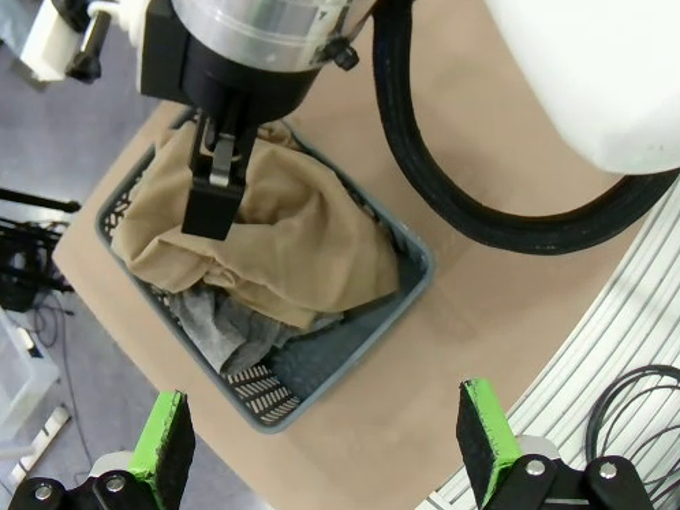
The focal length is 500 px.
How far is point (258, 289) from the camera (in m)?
0.440
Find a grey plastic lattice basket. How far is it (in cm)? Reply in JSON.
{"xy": [271, 394], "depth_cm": 49.6}
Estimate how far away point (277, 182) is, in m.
0.429
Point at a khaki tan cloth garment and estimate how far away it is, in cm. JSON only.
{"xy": [305, 255], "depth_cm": 41.8}
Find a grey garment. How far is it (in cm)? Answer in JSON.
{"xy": [231, 334], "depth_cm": 45.2}
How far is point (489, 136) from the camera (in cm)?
53.2
